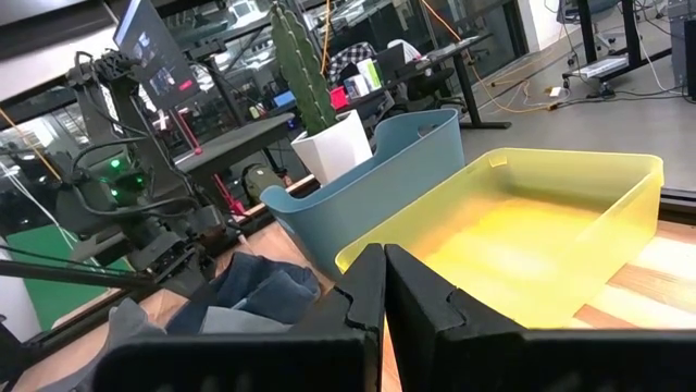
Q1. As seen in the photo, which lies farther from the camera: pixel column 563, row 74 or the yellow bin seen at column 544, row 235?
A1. pixel column 563, row 74

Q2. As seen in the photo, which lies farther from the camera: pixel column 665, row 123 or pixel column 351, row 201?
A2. pixel column 665, row 123

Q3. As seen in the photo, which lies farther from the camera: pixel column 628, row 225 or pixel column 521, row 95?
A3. pixel column 521, row 95

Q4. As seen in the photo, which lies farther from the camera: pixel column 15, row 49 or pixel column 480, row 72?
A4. pixel column 480, row 72

